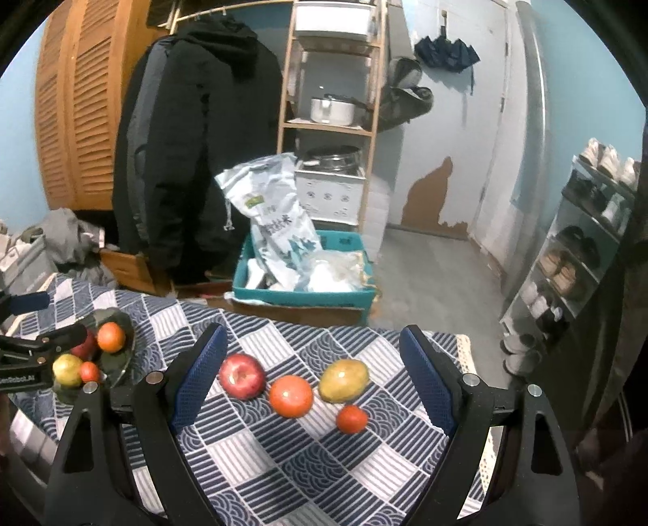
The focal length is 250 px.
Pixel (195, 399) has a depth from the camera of 0.07 m.
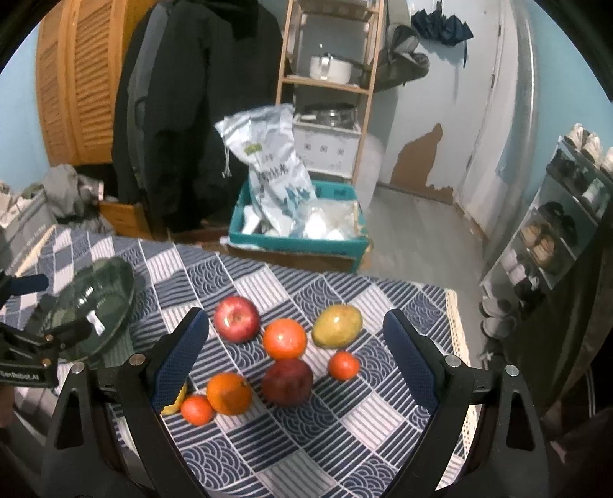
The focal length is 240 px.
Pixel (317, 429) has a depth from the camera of 0.26 m.
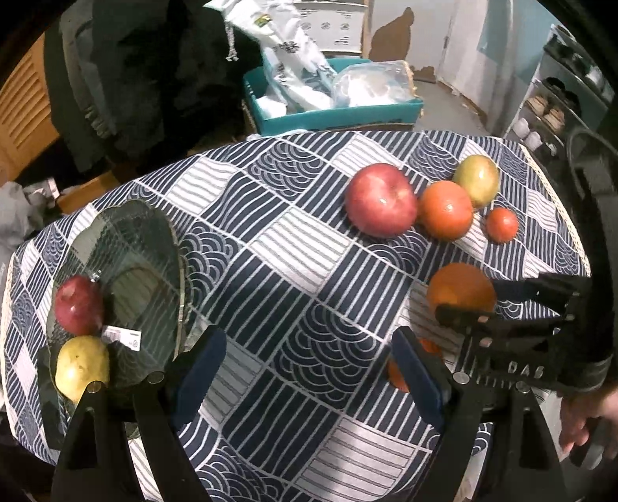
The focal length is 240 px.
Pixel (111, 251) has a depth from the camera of 0.23 m.
